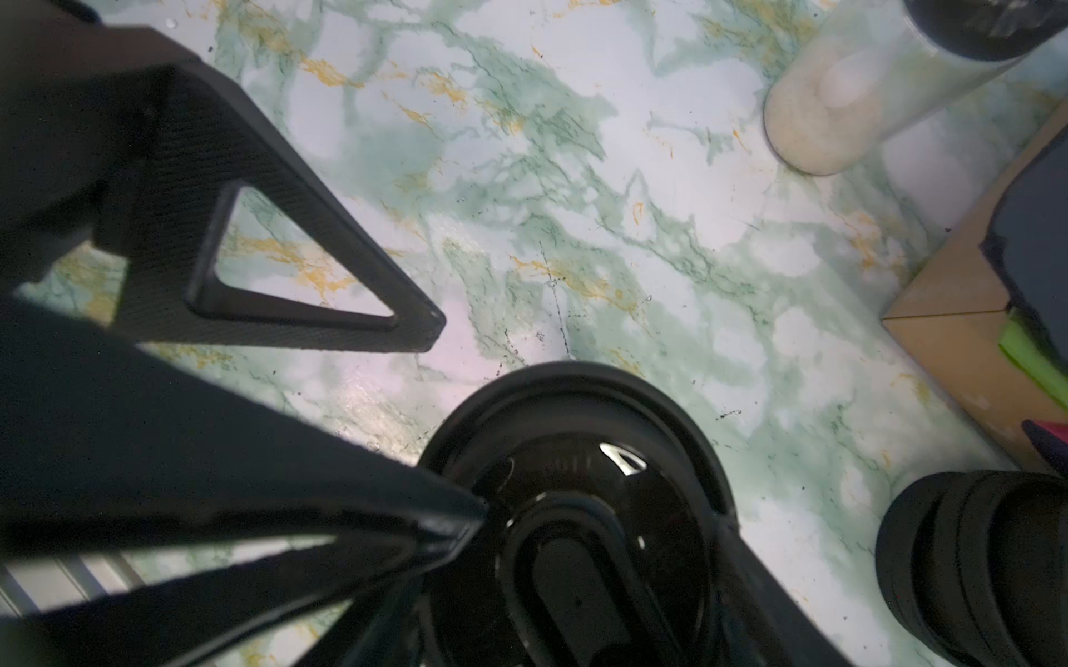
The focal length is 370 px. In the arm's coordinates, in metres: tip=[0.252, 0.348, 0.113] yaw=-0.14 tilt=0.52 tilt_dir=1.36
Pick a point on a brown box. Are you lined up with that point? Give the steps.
Brown box: at (947, 318)
Spot straight below the gripper: (559, 535)
Gap right in the picture: about 0.185 m
Gap up in the picture: about 0.056 m
Picture right, in the arm's axes = (cos(yaw), sin(yaw)) = (cos(-0.14), sin(-0.14)) = (0.990, -0.140)
Picture up, in the arm's axes = (-sin(yaw), cos(yaw)) = (0.140, 0.990)
Move = gap right * picture right + gap up * picture up = 0.185 * (0.990, -0.140) + 0.056 * (0.140, 0.990) = (0.191, 0.030) m
New position = tip + move = (0.252, 0.348) + (0.191, 0.030) = (0.443, 0.378) m
Length of the move = sqrt(0.191^2 + 0.030^2) = 0.193 m
Lined up (within 0.02 m)? 0.193 >= 0.02, so no
